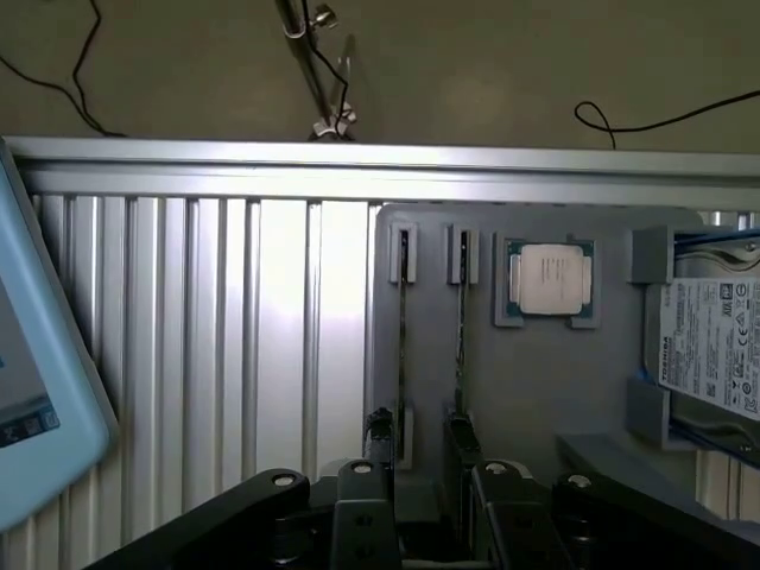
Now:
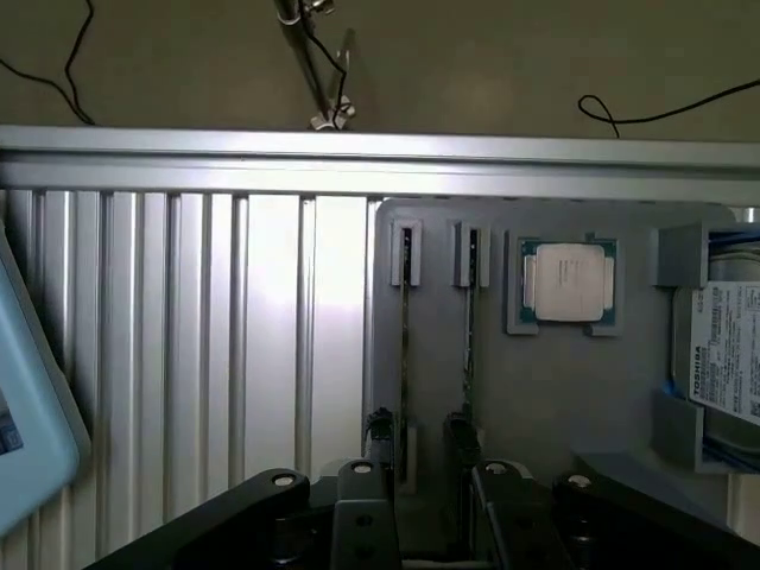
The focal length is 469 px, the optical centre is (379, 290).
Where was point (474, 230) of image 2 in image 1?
[464, 232]
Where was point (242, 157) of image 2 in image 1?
[254, 166]
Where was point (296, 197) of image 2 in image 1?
[303, 202]
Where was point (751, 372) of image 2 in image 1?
[707, 357]
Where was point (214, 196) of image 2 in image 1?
[229, 201]
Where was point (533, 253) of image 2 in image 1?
[518, 253]
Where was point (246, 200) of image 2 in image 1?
[258, 204]
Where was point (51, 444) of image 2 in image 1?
[84, 425]
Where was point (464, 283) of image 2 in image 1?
[456, 280]
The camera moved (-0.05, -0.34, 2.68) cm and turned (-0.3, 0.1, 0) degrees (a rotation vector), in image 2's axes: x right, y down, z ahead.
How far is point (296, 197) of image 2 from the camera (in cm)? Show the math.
Match in image 1: (303, 202)
Lens distortion: small
With the camera's turn undone = (303, 202) rotated by (0.3, -0.1, 0) degrees = (302, 199)
Parallax in x = 302 − 296 = 6 px, too small to triangulate
Depth ≈ 27.4 cm
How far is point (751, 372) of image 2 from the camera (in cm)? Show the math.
Match in image 1: (707, 357)
Lens distortion: small
With the camera's turn undone = (707, 357) rotated by (0.3, -0.1, 0) degrees = (706, 354)
Parallax in x = 706 − 751 = -45 px
Pixels from centre = 706 − 379 = 327 px
Depth = (focal length × move right − pixels from centre × move ahead) / parallax = (469 × (-0.05) − 327 × 2.68) / (-45) = (-23.45 − 876.36) / (-45) = -899.81 / (-45) = 20.0 cm
